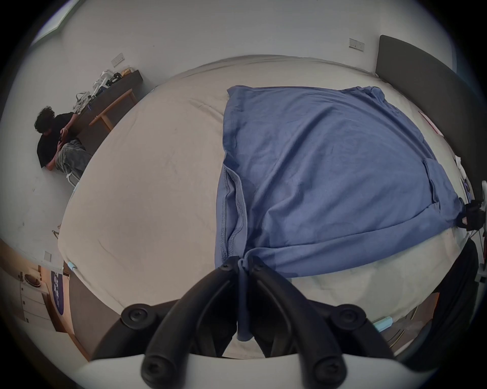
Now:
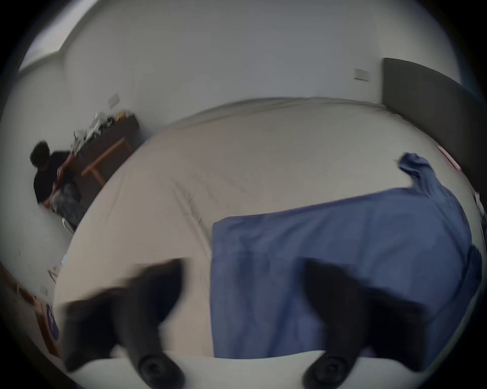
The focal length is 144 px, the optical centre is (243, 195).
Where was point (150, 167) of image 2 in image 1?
[165, 98]
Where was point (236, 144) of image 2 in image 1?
[234, 78]
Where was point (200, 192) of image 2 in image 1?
[208, 98]
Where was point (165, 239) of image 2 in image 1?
[184, 118]
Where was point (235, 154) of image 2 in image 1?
[232, 82]
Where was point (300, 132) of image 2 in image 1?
[282, 73]
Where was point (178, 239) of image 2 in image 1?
[193, 116]
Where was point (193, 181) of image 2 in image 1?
[203, 95]
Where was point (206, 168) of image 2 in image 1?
[212, 89]
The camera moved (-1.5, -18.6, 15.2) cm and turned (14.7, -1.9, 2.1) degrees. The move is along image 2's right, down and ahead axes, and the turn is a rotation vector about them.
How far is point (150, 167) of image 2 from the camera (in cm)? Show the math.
Same point in image 1: (165, 98)
Lens distortion: too large to triangulate
Depth by eye ≈ 45.0 cm
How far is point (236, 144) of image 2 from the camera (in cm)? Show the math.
Same point in image 1: (234, 78)
Lens distortion: too large to triangulate
Depth by eye ≈ 39.9 cm
